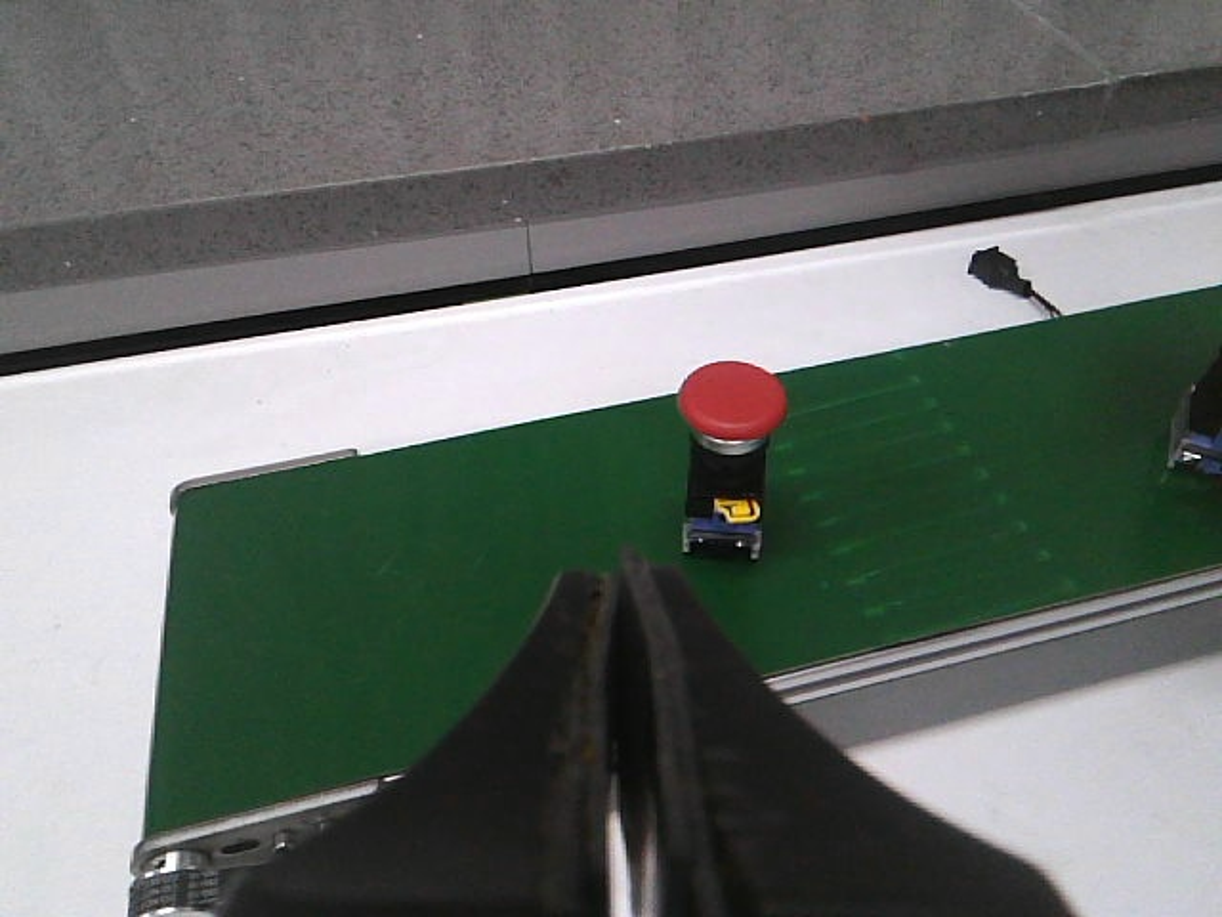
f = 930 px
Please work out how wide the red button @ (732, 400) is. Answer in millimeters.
37 mm

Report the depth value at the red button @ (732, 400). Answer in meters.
0.323 m

